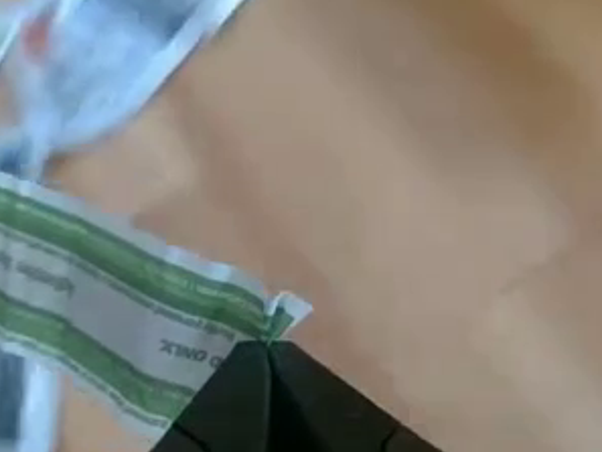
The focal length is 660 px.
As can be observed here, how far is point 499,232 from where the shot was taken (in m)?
0.22

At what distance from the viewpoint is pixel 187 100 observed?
8.87 inches

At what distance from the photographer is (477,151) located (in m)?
0.22

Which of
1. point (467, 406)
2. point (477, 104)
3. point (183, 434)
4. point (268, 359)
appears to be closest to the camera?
point (183, 434)

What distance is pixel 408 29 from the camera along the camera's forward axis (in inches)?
9.19

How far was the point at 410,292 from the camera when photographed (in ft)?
0.69

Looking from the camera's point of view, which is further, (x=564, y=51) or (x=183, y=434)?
(x=564, y=51)

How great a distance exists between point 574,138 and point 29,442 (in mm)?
199

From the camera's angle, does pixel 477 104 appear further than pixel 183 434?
Yes

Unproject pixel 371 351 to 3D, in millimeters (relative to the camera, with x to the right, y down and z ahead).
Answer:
(21, 39, 207)

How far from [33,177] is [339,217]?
10.4cm

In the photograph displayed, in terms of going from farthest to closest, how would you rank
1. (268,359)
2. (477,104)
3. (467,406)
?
(477,104)
(467,406)
(268,359)

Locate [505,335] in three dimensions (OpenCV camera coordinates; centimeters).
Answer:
(6.1, 3.4, 21.0)

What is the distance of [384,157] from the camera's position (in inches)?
8.76

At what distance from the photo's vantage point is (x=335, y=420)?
0.250 feet

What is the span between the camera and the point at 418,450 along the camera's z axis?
2.73 inches

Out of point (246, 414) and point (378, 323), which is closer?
point (246, 414)

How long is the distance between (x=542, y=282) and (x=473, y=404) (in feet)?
0.14

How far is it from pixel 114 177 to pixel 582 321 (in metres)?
0.15

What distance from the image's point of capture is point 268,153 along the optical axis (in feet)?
0.73

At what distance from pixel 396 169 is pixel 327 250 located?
1.38 inches

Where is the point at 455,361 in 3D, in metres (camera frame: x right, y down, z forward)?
(0.046, 0.042, 0.207)

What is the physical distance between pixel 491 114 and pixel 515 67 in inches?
0.73
